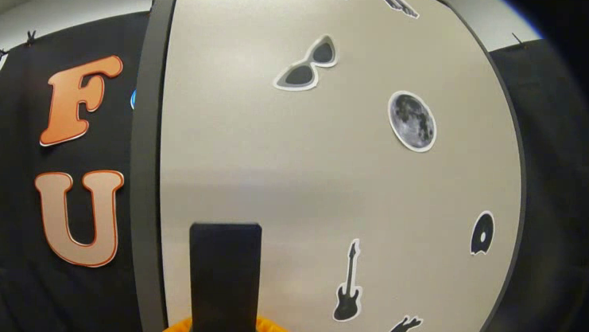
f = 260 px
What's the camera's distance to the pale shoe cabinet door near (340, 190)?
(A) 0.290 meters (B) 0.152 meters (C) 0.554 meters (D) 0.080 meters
B

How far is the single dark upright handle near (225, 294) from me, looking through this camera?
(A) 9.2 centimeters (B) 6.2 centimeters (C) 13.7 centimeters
A

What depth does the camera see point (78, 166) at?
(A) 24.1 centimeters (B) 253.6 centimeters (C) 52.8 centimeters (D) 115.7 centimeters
C

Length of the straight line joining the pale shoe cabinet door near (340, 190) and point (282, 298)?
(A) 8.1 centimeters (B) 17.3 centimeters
A

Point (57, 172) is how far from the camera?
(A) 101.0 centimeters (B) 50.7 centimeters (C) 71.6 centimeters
B

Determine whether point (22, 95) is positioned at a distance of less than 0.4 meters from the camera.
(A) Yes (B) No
B

